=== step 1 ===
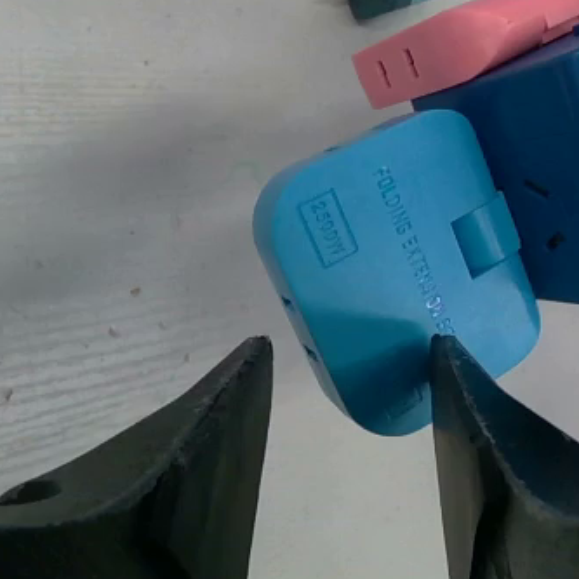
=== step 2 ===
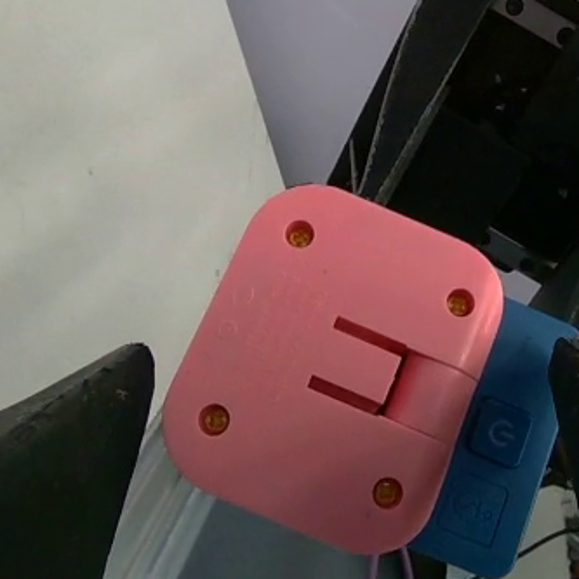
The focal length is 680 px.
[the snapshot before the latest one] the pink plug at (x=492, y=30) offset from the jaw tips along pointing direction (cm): 5.3
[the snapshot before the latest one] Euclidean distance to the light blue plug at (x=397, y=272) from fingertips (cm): 1.9
